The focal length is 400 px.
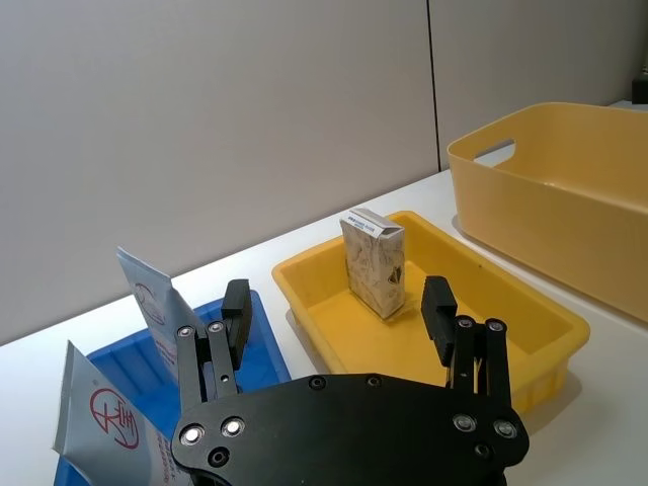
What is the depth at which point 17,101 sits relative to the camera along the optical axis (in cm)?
40.6

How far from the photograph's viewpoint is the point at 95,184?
0.47 meters

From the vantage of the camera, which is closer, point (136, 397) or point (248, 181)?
point (136, 397)

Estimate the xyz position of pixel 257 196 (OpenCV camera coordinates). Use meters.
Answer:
(-0.096, -0.070, 0.586)

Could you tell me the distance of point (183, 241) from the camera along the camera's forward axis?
55.7 cm

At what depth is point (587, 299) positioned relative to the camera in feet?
1.33

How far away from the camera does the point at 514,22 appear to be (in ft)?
2.13

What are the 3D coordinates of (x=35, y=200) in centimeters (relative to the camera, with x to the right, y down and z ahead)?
(-32.8, -5.0, 45.0)

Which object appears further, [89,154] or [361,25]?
[361,25]

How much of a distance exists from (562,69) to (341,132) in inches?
18.71

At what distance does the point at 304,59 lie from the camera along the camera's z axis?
0.53 m

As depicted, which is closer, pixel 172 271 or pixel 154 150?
pixel 154 150

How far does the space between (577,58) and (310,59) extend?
1.830 feet

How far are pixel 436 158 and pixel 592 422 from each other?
507mm

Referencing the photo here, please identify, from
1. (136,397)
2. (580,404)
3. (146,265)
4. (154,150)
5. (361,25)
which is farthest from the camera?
(361,25)

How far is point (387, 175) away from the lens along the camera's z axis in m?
0.69

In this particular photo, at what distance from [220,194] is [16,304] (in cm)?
28.4

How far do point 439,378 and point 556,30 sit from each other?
67.2cm

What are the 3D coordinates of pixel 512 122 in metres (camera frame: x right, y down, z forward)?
(0.251, -0.162, 0.524)

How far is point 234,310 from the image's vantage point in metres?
0.16

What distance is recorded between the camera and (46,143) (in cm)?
43.2

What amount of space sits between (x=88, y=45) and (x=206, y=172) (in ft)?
0.61

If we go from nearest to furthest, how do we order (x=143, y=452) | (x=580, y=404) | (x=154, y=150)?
(x=143, y=452) < (x=580, y=404) < (x=154, y=150)
